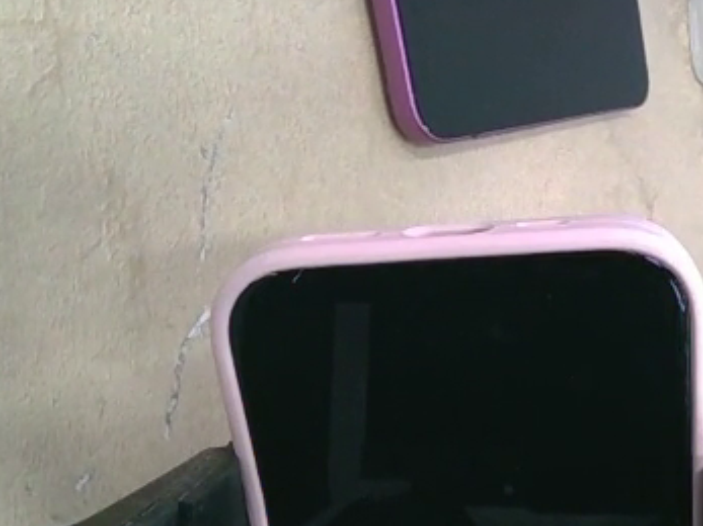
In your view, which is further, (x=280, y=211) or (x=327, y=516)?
(x=280, y=211)

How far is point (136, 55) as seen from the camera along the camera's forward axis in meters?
0.195

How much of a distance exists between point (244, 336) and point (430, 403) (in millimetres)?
30

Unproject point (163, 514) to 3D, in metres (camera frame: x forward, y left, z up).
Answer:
(0.112, 0.023, -0.031)

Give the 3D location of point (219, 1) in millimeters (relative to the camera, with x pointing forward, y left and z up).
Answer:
(210, 28, 59)

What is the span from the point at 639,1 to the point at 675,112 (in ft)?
0.168

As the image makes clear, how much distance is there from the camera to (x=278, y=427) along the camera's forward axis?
138 millimetres

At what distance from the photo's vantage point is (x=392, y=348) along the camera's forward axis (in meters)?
0.132

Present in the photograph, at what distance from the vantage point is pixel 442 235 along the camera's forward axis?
0.419 feet

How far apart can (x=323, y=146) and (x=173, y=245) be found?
0.165 ft

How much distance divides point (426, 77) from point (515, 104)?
0.042 metres

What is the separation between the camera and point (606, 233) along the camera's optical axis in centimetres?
12.3

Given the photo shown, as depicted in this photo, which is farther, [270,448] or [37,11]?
[37,11]

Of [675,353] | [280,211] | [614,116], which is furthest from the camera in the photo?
[614,116]

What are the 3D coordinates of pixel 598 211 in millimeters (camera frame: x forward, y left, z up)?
(322, -94, 20)

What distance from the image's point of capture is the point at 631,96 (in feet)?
1.066

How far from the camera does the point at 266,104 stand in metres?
0.216

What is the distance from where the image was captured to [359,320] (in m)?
0.131

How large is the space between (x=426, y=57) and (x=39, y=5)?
0.323 feet

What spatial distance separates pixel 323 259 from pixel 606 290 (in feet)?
0.136

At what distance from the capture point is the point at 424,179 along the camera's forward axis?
253mm

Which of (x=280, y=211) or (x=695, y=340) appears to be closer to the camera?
(x=695, y=340)

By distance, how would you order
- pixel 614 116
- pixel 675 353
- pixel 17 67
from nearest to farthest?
pixel 675 353, pixel 17 67, pixel 614 116
